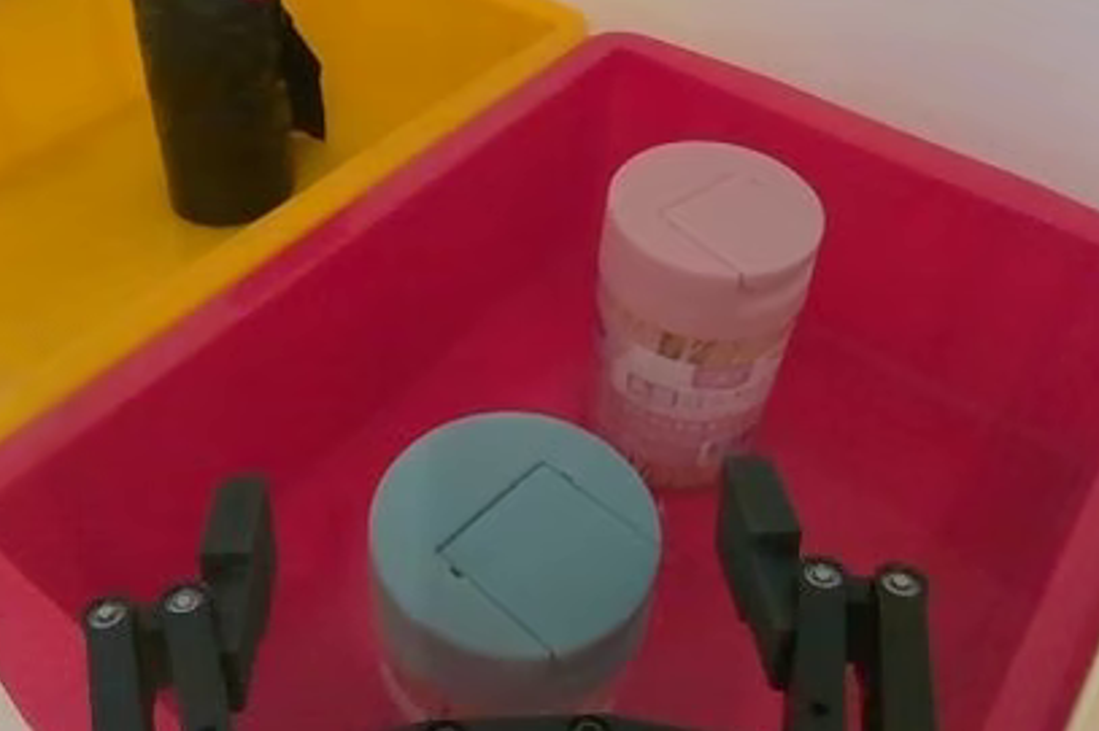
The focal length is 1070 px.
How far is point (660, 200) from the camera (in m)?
0.240
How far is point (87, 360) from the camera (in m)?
0.217
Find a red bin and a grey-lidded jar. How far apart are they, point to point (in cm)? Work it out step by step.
Red bin: pixel (995, 519), depth: about 27.1 cm
Grey-lidded jar: pixel (514, 557), depth: about 17.0 cm
Difference in the image plane: about 13.0 cm
Depth difference = 27.1 - 17.0 = 10.1 cm
Straight-line distance = sqrt(difference in the image plane^2 + depth difference^2) = sqrt(13.0^2 + 10.1^2) = 16.5 cm
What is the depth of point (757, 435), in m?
0.290
